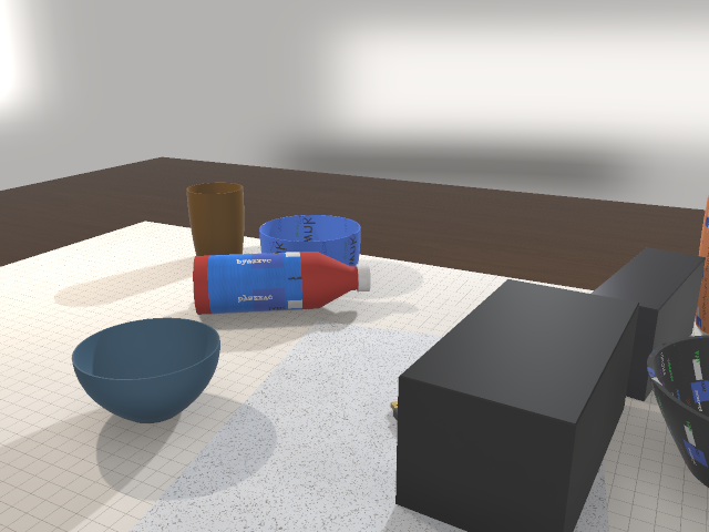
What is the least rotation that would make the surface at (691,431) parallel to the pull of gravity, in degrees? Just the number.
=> 24
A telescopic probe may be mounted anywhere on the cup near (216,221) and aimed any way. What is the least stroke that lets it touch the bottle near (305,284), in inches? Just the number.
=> 5
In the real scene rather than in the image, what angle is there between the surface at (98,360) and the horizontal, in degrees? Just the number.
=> 68
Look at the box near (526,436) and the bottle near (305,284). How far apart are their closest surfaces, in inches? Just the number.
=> 8
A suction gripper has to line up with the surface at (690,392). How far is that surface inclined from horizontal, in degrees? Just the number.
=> 62
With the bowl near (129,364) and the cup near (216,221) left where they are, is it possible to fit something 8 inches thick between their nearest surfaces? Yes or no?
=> Yes.
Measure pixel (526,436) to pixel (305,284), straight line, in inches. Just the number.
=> 15
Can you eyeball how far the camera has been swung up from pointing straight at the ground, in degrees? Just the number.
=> 71
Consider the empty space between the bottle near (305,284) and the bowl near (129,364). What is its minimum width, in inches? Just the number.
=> 4
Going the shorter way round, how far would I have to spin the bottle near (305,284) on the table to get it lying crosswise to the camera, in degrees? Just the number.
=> 7
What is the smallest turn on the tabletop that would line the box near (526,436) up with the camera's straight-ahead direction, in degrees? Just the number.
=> 31
